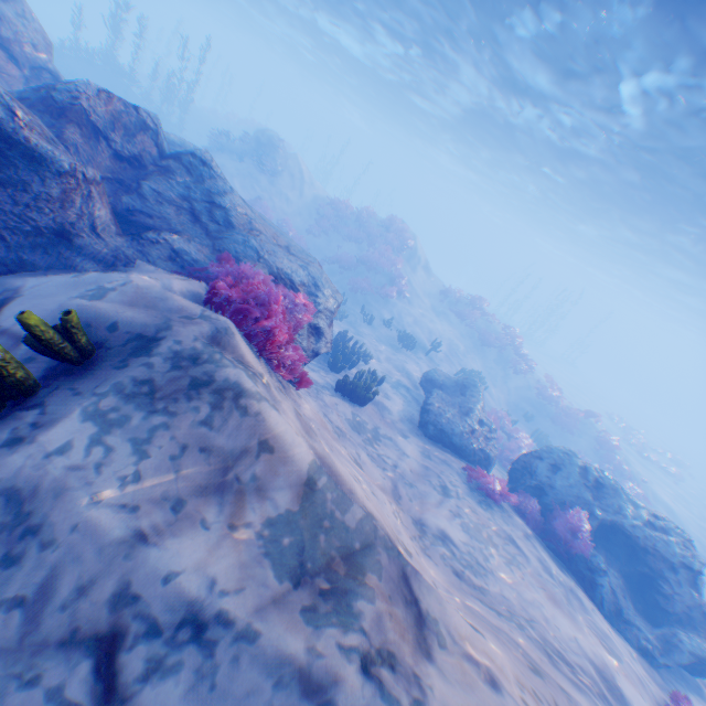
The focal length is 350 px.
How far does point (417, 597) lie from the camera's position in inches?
123

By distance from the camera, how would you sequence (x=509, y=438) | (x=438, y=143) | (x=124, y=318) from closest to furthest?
(x=124, y=318), (x=509, y=438), (x=438, y=143)

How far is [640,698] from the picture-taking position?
542 cm

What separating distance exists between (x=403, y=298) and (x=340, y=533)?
1935 cm

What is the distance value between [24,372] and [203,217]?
578 centimetres

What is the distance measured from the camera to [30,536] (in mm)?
2443

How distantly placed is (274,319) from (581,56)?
51.9 feet

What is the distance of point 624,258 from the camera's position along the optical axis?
35594 millimetres

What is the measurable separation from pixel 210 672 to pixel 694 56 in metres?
16.4

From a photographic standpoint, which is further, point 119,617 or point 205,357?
point 205,357

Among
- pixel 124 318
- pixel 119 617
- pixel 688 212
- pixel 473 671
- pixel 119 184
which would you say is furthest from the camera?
pixel 688 212

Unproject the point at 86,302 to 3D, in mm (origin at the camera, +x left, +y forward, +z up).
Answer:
(2888, 3826, 544)

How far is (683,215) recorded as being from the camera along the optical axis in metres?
19.1

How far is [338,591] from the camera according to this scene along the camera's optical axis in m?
2.73

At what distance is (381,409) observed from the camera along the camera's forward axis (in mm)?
10609

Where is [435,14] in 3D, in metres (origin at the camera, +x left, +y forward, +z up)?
(-3.69, 15.84, 15.17)

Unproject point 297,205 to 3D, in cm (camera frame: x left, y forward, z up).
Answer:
(364, 2308, 963)

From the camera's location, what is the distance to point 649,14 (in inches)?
373

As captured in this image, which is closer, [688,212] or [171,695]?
[171,695]

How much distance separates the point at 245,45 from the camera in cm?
6066

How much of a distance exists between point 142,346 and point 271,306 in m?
1.70

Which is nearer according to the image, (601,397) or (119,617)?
(119,617)

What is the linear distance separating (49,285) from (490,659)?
6.34m
